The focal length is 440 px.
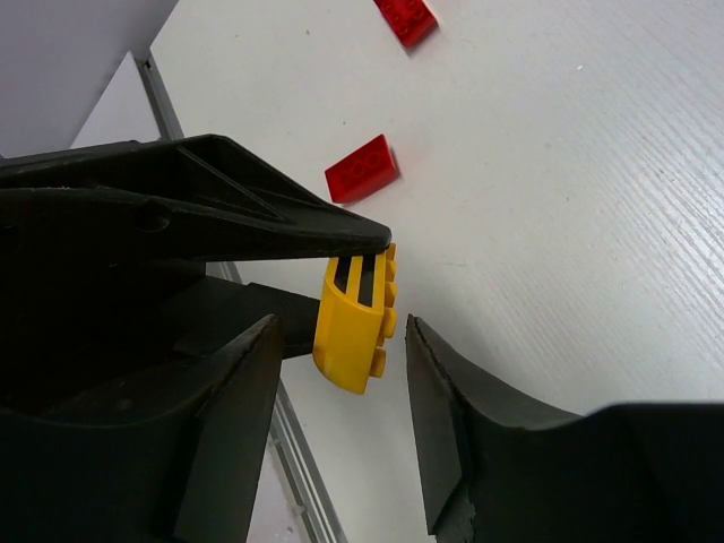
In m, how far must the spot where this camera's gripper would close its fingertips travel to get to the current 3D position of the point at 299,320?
0.024

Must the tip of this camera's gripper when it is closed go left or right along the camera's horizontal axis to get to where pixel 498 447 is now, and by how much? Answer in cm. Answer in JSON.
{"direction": "right", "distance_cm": 2.2}

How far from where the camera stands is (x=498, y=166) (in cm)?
32.3

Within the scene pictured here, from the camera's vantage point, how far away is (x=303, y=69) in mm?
450

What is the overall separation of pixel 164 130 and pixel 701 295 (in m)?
0.614

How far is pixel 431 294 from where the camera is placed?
34.5 cm

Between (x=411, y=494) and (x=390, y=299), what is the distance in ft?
0.849

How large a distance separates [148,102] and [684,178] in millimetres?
634

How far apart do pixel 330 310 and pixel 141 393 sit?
0.060 m

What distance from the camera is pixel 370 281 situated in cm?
13.7

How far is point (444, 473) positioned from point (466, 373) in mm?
21

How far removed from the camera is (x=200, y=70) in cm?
55.8

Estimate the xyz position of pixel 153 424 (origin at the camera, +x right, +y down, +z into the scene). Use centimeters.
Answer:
(-2.8, 2.0, 5.9)

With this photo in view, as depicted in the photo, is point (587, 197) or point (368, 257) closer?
point (368, 257)

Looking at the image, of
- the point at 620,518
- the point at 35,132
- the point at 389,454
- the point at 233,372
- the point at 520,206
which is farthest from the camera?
the point at 35,132

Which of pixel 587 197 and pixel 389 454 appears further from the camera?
pixel 389 454

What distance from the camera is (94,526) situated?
0.051 metres

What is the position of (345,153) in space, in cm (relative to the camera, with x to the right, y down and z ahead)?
(-1.5, -11.5, 40.7)

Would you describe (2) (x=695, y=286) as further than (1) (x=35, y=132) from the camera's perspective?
No

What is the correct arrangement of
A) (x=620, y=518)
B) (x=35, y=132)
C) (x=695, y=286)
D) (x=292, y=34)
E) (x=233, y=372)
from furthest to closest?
1. (x=35, y=132)
2. (x=292, y=34)
3. (x=695, y=286)
4. (x=233, y=372)
5. (x=620, y=518)

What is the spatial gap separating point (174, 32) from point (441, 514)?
704 mm

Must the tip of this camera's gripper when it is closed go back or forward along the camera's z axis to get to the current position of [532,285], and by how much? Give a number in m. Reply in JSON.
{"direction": "forward", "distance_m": 0.152}

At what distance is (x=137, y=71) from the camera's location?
0.643m

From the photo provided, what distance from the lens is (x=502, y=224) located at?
0.317m

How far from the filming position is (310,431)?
0.402 m

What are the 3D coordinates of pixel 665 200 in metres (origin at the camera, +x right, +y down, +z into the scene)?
(0.181, -0.046, 0.262)

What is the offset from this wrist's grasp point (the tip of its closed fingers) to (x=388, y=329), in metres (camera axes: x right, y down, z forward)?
(0.014, -0.002, -0.020)
